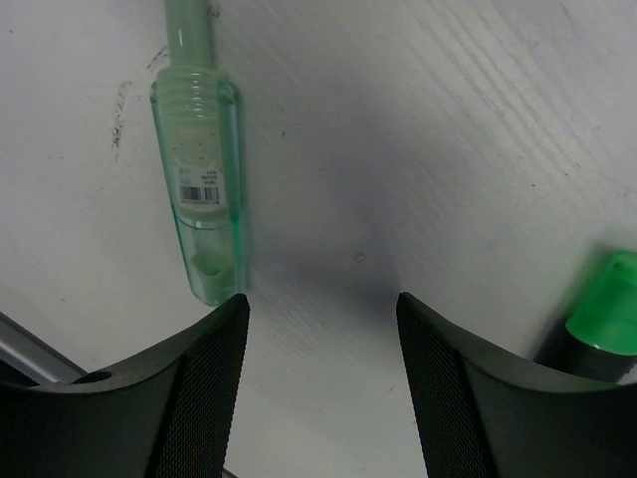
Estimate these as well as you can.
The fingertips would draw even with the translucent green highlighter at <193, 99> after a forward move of 2.6 centimetres.
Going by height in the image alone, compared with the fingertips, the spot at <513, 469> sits lower.
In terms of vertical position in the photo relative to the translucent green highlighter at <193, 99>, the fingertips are further down.
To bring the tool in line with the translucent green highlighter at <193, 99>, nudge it left.
